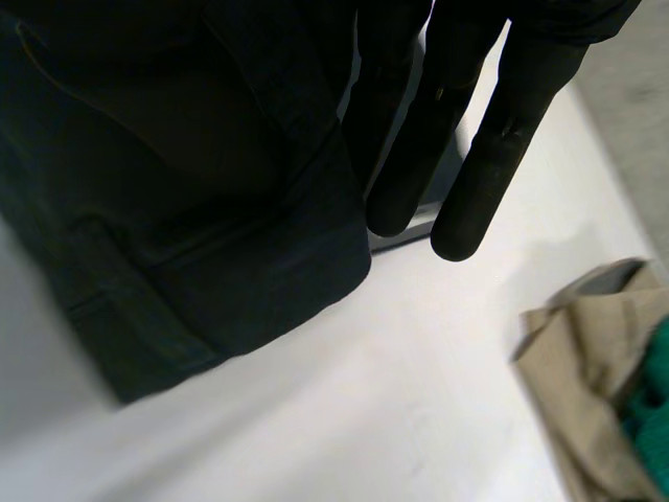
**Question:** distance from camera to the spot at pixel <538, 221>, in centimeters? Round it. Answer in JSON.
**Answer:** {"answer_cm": 41}

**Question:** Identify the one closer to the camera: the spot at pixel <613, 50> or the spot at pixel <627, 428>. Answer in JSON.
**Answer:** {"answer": "spot at pixel <627, 428>"}

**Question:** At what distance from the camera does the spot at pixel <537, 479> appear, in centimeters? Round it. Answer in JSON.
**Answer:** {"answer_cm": 29}

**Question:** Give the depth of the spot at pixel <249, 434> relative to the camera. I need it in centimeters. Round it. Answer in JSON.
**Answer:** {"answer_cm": 19}

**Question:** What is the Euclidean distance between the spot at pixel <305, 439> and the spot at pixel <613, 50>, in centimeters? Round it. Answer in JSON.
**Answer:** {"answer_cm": 69}

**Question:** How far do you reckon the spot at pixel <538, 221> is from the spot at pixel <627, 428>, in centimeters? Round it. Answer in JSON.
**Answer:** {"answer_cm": 20}

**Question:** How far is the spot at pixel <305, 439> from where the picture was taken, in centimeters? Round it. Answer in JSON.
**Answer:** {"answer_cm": 20}

